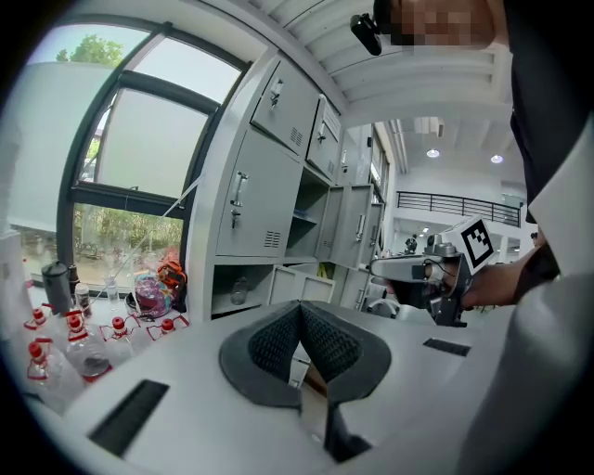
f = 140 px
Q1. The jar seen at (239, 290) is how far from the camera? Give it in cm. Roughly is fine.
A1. 63 centimeters

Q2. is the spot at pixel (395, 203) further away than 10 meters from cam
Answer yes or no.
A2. No

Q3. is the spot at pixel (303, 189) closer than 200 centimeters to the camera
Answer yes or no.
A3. Yes

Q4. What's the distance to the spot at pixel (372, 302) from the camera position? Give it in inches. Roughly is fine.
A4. 60 inches

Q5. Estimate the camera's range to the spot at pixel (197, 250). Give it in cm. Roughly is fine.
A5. 45 centimeters

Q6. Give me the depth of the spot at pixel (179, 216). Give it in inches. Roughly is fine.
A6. 31 inches

